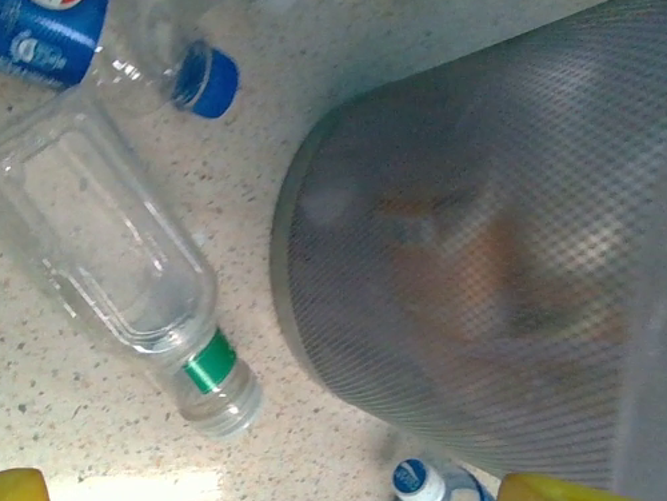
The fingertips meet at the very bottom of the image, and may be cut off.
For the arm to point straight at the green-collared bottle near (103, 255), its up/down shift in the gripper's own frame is 3mm up.
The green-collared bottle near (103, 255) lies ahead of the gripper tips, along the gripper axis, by 109mm.
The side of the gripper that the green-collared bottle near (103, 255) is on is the left.
